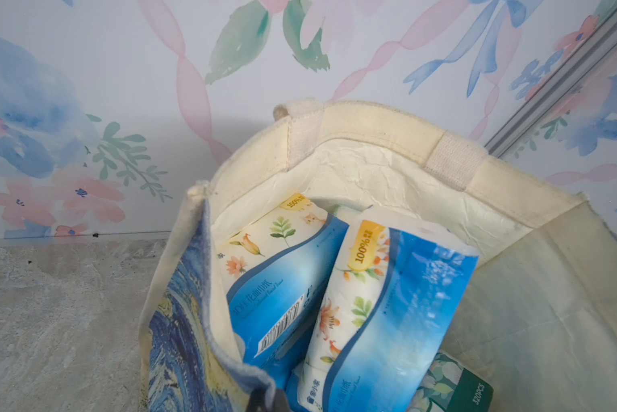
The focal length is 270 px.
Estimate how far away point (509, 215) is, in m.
0.224
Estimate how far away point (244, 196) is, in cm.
18.4
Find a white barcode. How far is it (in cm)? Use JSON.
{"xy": [296, 308], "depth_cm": 18.4}
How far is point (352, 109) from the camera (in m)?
0.213
